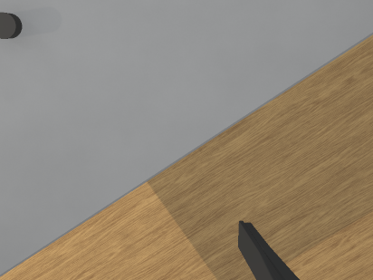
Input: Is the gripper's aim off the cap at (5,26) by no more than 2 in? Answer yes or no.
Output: No
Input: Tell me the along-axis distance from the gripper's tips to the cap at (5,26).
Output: 0.097 m
